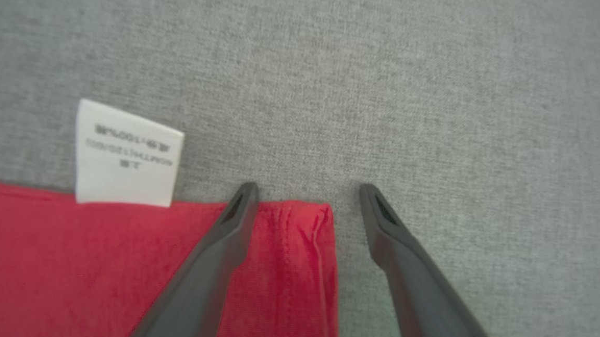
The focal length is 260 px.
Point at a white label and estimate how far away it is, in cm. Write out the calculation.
Pixel: (123, 153)
Endpoints: (74, 150), (181, 155)
Apparent span = √((181 − 74)² + (155 − 150)²) = 107 px
True span ≈ 2.9 cm
Depth = focal length × true span / apparent span = 260 × 2.9 / 107 = 7.0 cm
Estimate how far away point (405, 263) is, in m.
0.071
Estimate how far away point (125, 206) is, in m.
0.082
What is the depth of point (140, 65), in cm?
8.9
